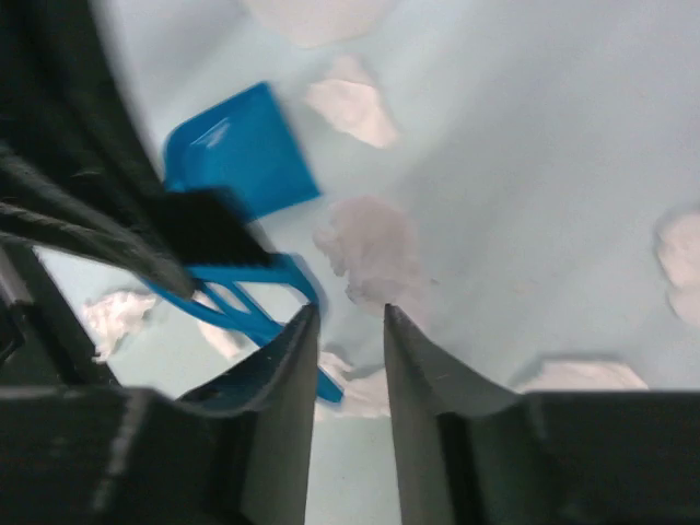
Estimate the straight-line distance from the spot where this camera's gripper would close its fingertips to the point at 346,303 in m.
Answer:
0.186

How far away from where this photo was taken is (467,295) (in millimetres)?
315

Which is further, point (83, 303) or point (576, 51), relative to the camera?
point (83, 303)

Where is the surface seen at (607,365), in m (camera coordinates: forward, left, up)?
(0.281, -0.168, -0.067)

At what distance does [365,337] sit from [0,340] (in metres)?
0.340

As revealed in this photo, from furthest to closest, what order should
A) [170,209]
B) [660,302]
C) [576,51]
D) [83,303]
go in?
[83,303] > [576,51] > [660,302] > [170,209]

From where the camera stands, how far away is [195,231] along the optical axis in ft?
0.500

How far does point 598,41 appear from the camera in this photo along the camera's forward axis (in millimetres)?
340

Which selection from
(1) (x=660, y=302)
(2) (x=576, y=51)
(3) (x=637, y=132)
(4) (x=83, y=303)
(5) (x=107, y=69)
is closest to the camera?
(5) (x=107, y=69)

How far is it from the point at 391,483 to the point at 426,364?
24.3cm

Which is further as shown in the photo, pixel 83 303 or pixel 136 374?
pixel 83 303

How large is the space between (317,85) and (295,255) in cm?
16.0

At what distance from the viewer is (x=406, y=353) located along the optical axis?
0.325 ft

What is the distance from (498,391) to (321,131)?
33.6cm

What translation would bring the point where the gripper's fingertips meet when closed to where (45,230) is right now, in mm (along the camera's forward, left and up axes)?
(2, 110, 29)

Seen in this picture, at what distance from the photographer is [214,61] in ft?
1.398

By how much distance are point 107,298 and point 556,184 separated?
0.390 m

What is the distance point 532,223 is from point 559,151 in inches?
2.45

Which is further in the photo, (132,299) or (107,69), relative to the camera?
(132,299)

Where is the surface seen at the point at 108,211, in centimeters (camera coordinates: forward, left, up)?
(13.6, 7.9, 1.7)

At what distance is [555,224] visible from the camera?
31.3 centimetres

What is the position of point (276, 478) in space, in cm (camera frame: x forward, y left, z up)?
(6.9, 1.3, -3.5)

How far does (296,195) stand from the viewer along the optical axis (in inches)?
14.43

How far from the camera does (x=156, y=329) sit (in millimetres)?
368

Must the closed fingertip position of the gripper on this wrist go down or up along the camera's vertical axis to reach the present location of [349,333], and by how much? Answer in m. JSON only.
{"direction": "down", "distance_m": 0.035}

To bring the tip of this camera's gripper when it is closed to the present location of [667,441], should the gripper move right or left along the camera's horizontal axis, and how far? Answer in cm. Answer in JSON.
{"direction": "right", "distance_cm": 2.5}

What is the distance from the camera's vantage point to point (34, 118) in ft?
0.367
